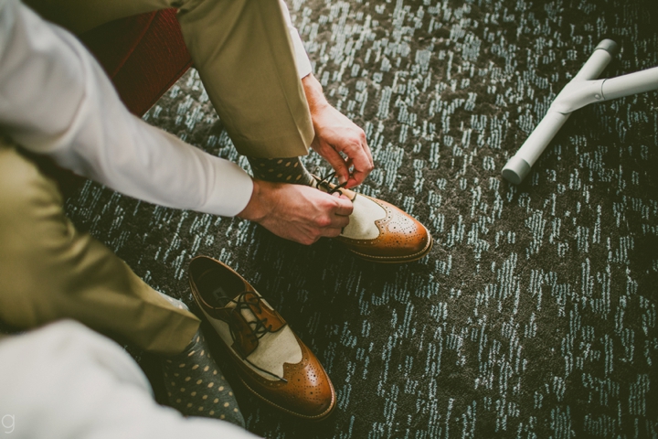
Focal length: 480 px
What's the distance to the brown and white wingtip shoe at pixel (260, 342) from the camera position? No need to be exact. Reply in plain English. Around 26 inches.
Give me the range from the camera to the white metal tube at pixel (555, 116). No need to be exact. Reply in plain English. The white metal tube at pixel (555, 116) sits about 31 inches away.
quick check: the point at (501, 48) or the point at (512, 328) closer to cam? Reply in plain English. That's the point at (512, 328).
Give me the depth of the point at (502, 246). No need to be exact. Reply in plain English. It's 30 inches away.
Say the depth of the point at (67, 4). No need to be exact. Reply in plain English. Looks like 19 inches.
